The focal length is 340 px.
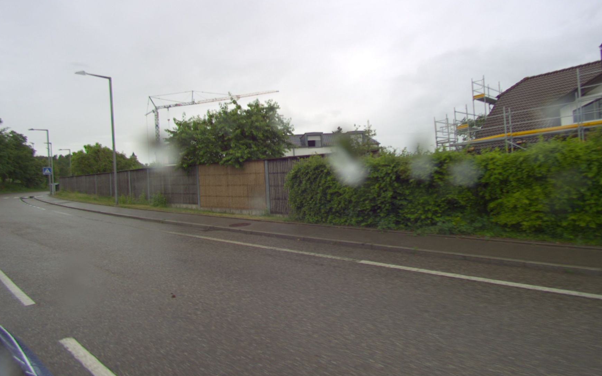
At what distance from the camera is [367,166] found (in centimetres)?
1038

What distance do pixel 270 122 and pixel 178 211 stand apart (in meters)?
6.99

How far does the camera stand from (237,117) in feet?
58.2

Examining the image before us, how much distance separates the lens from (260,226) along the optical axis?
1185 centimetres

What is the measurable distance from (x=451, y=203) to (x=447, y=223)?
0.69 meters

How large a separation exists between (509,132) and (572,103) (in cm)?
419

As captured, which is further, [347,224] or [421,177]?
[347,224]

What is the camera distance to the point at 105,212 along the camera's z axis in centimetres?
1969

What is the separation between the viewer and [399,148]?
991cm

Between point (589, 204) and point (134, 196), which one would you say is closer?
point (589, 204)

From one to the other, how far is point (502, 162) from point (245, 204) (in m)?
11.1

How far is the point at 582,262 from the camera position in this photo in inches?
296

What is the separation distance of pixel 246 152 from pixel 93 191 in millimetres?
23362

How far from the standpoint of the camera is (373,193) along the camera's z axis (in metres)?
10.2

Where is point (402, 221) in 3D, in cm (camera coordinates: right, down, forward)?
(287, 91, 979)

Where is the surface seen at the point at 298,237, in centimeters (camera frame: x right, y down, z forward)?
(-11, 165, 1189)

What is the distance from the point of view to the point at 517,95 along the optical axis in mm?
20955

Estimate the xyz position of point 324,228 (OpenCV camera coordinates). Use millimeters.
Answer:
(746, 1225, 10803)

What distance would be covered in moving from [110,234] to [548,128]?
19.5m

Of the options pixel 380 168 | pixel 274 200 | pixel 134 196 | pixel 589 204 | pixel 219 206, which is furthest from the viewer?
pixel 134 196

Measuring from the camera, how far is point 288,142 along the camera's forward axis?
18.3 metres

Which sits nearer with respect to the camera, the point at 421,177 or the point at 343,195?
the point at 421,177

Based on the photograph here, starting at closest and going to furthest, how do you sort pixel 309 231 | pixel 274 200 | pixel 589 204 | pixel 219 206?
pixel 589 204 < pixel 309 231 < pixel 274 200 < pixel 219 206
